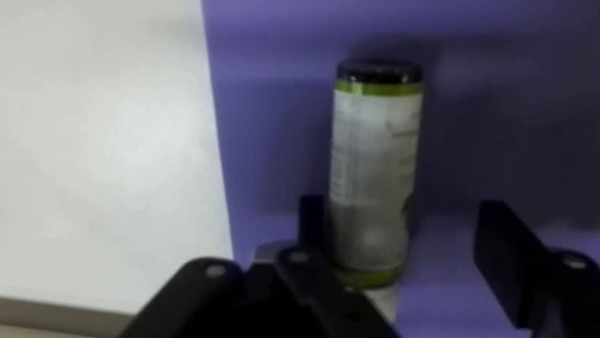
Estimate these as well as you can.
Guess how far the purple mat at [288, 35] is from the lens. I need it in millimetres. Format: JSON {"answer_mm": 159}
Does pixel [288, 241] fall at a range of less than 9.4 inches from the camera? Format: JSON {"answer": true}
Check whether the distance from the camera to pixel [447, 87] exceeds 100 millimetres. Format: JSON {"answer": true}
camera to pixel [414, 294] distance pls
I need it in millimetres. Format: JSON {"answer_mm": 183}
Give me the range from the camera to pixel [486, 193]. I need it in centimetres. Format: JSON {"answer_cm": 17}
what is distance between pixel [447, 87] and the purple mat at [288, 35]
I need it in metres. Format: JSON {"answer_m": 0.05}
